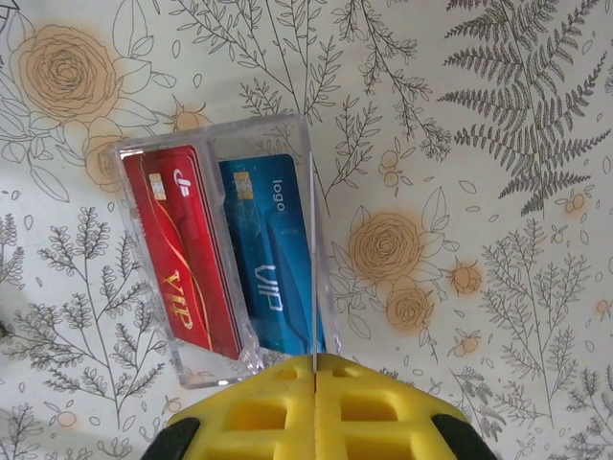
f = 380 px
1. If I push the red card at (187, 249) from its left side, will it move away from the centre or toward the centre of the photo?
toward the centre
2. If the red card at (187, 249) were knocked straight sideways toward the closer of the photo's left and right edges, which edge would it head for, left or right?
left
